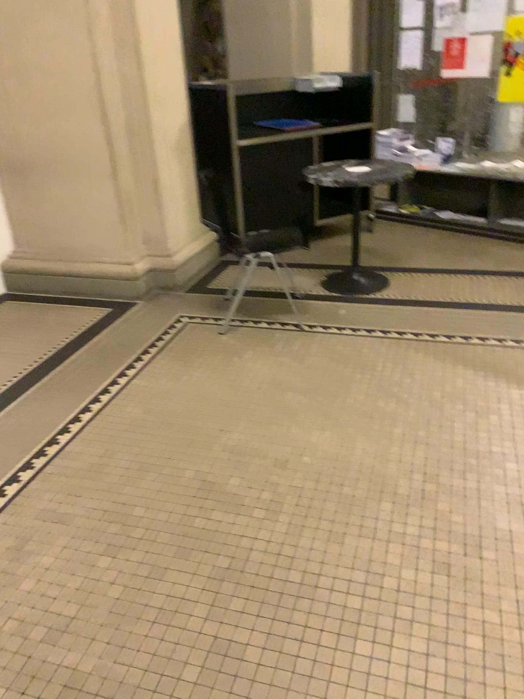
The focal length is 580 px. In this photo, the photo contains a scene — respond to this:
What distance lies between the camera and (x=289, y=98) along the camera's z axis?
4.79 meters

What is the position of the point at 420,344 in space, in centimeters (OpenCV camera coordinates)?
(82, 1, 299)

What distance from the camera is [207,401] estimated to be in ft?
8.52

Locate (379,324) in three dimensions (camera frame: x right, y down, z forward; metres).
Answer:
(0.66, -0.09, 3.22)

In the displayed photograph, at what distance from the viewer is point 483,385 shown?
101 inches

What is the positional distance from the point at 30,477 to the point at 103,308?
169 cm

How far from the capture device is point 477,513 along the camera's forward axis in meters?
1.87

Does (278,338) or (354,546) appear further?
(278,338)

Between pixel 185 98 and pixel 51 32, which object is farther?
pixel 185 98

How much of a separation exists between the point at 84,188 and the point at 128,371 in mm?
1403

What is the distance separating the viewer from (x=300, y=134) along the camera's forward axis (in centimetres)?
424

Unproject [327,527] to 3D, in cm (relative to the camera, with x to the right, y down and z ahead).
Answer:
(21, 59, 186)

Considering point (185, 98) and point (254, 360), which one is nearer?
point (254, 360)

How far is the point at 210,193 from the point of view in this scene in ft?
15.5

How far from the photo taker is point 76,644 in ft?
4.99

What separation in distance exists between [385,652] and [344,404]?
118 cm

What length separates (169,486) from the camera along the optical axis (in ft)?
6.82

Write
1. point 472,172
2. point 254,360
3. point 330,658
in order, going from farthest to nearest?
point 472,172
point 254,360
point 330,658

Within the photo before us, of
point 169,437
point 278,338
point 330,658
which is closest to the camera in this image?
point 330,658

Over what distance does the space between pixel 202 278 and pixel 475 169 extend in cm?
242

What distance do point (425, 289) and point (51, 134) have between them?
98.3 inches

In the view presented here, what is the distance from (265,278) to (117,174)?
3.79 feet

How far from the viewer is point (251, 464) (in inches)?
85.8
